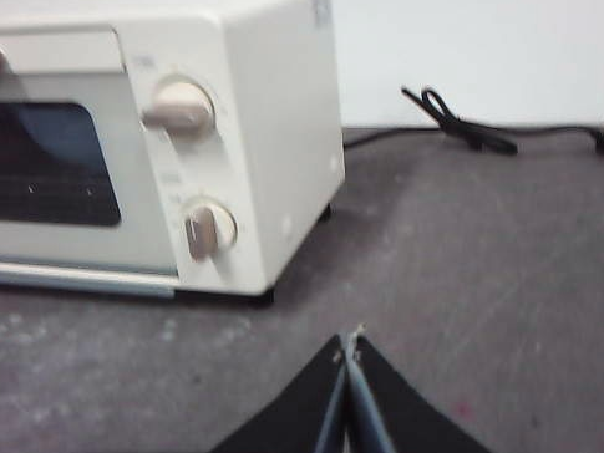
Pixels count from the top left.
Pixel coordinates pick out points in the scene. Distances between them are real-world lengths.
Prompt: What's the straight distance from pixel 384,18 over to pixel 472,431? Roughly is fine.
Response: Approximately 0.57 m

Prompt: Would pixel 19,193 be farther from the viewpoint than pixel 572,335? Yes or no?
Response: Yes

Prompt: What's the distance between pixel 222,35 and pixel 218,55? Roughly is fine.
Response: Approximately 0.01 m

